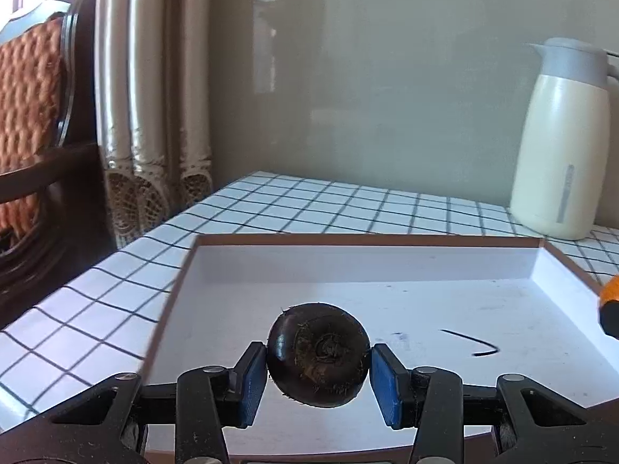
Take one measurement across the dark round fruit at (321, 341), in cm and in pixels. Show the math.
Actual span ≈ 3.7 cm
Edges: (306, 403), (330, 305)
Span in the image = √((330 − 306)² + (403 − 305)²) = 101 px
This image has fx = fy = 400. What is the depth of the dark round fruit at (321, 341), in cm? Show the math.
Distance from the camera = focal length × actual span ÷ span in the image = 400 × 3.7 ÷ 101 = 14.7 cm
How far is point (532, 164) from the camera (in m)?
0.475
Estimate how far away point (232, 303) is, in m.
0.314
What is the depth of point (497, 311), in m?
0.322
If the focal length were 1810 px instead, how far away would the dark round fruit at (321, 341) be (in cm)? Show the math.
Distance from the camera = focal length × actual span ÷ span in the image = 1810 × 3.7 ÷ 101 = 66.3 cm
